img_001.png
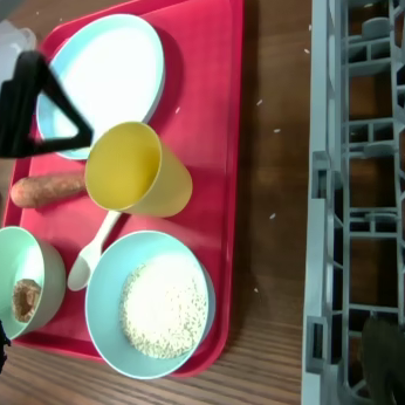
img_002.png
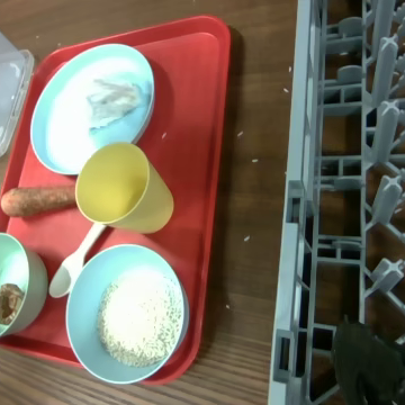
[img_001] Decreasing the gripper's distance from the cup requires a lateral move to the left.
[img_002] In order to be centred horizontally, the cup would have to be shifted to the right.
